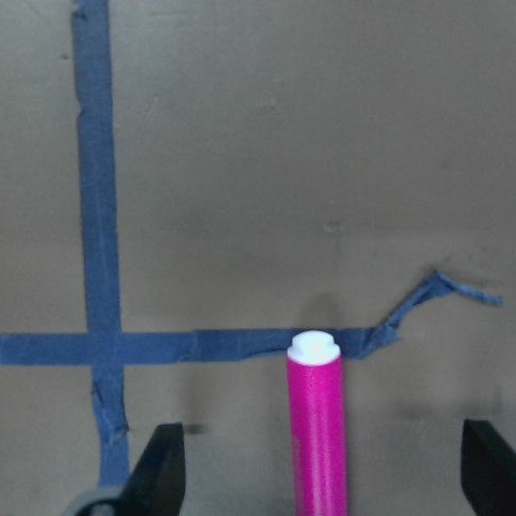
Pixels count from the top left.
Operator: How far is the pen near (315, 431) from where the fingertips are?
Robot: roughly 0.020 m
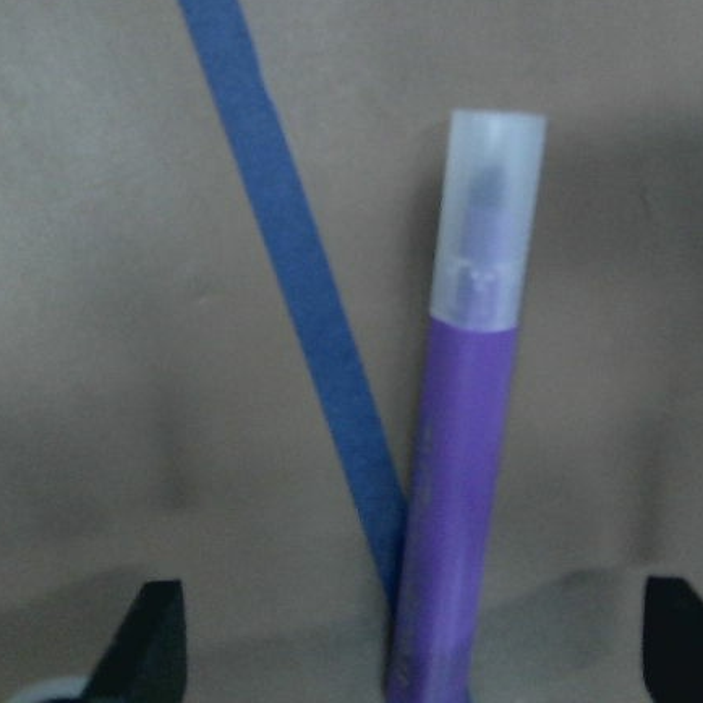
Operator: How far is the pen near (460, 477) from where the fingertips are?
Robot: roughly 0.036 m
